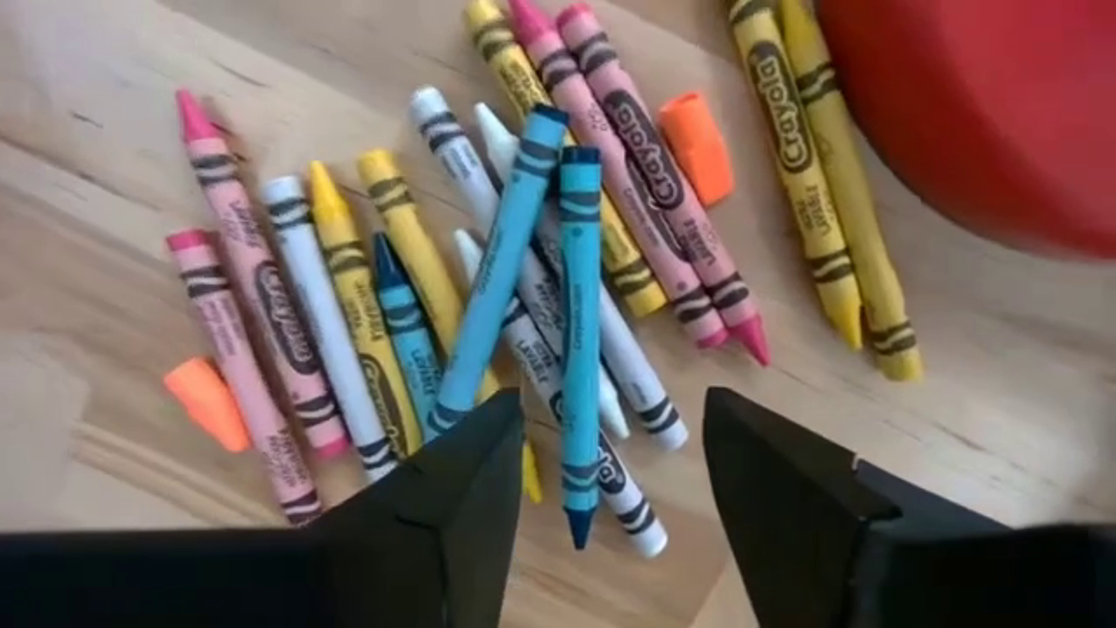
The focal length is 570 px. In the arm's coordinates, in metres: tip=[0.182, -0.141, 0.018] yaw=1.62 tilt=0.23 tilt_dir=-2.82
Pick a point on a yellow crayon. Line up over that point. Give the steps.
Yellow crayon: pixel (633, 279)
Going straight down, the gripper lands at: (620, 376)
Error right in the image ≈ 0.003 m
Error up in the image ≈ 0.023 m
Image right, in the arm's axes = (cos(yaw), sin(yaw)) = (cos(1.62), sin(1.62)) = (-0.049, 0.999)
Image up, in the arm's axes = (-sin(yaw), cos(yaw)) = (-0.999, -0.049)
Move = error right * image right + error up * image up = 0.003 * (-0.049, 0.999) + 0.023 * (-0.999, -0.049) = (-0.023, 0.002) m
Target = tip + move = (0.182, -0.141) + (-0.023, 0.002) = (0.159, -0.139) m
Distance to move = sqrt((-0.023)^2 + 0.002^2) = 0.023 m
Lined up already (within 0.02 m)? 0.023 >= 0.02, so no
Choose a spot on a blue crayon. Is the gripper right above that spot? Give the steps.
Blue crayon: pixel (544, 131)
Going straight down, the gripper lands at: (620, 376)
Error right in the image ≈ -0.016 m
Error up in the image ≈ 0.055 m
Image right, in the arm's axes = (cos(yaw), sin(yaw)) = (cos(1.62), sin(1.62)) = (-0.049, 0.999)
Image up, in the arm's axes = (-sin(yaw), cos(yaw)) = (-0.999, -0.049)
Move = error right * image right + error up * image up = -0.016 * (-0.049, 0.999) + 0.055 * (-0.999, -0.049) = (-0.054, -0.019) m
Target = tip + move = (0.182, -0.141) + (-0.054, -0.019) = (0.128, -0.160) m
Distance to move = sqrt((-0.054)^2 + (-0.019)^2) = 0.057 m
Lined up (within 0.02 m)? 0.057 >= 0.02, so no
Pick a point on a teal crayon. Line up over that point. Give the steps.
Teal crayon: pixel (579, 182)
Going straight down, the gripper lands at: (620, 376)
Error right in the image ≈ -0.009 m
Error up in the image ≈ 0.044 m
Image right, in the arm's axes = (cos(yaw), sin(yaw)) = (cos(1.62), sin(1.62)) = (-0.049, 0.999)
Image up, in the arm's axes = (-sin(yaw), cos(yaw)) = (-0.999, -0.049)
Move = error right * image right + error up * image up = -0.009 * (-0.049, 0.999) + 0.044 * (-0.999, -0.049) = (-0.044, -0.011) m
Target = tip + move = (0.182, -0.141) + (-0.044, -0.011) = (0.138, -0.152) m
Distance to move = sqrt((-0.044)^2 + (-0.011)^2) = 0.045 m
Lined up already (within 0.02 m)? 0.045 >= 0.02, so no
